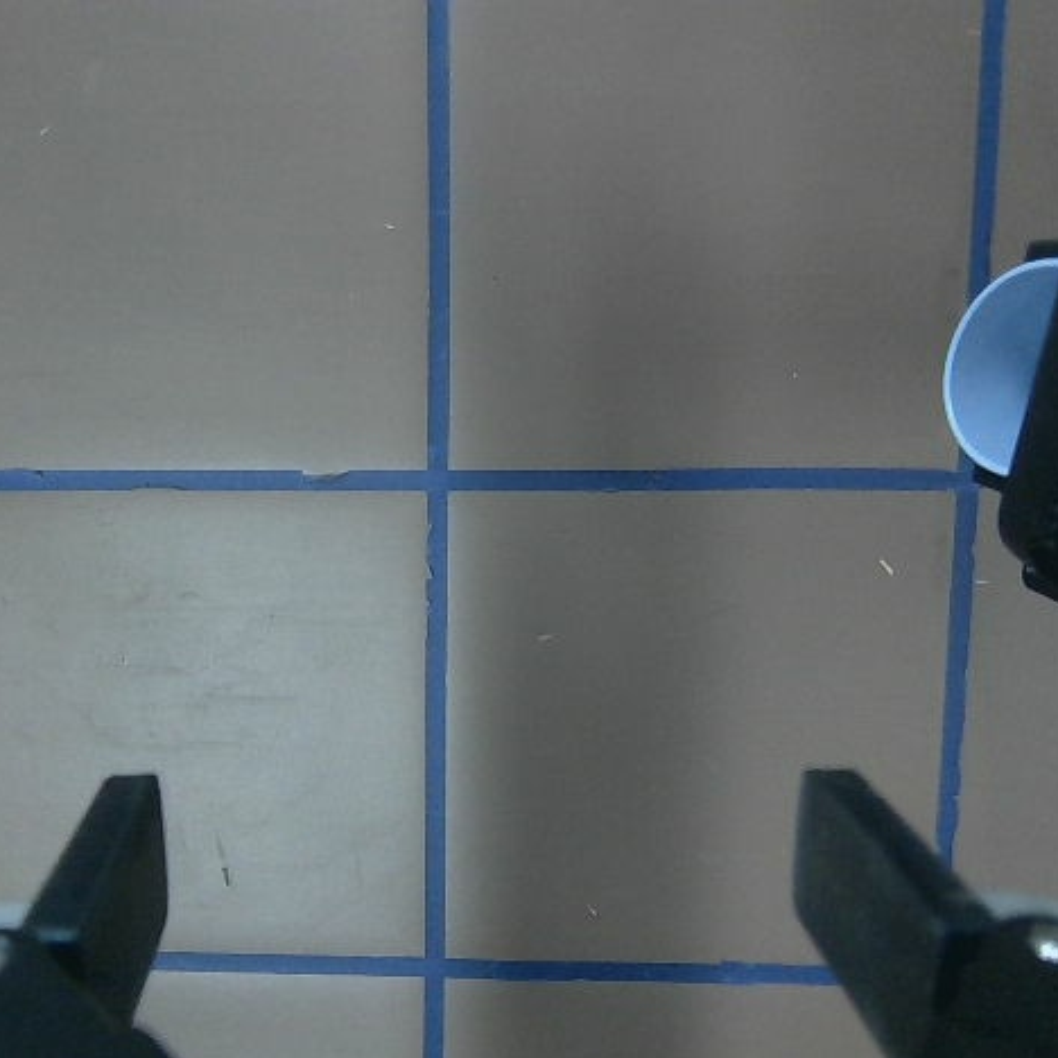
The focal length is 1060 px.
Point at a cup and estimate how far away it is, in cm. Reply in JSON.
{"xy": [1000, 337], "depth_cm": 37.6}
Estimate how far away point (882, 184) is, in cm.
46.4
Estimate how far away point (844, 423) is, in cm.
47.5
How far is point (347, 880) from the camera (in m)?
0.512
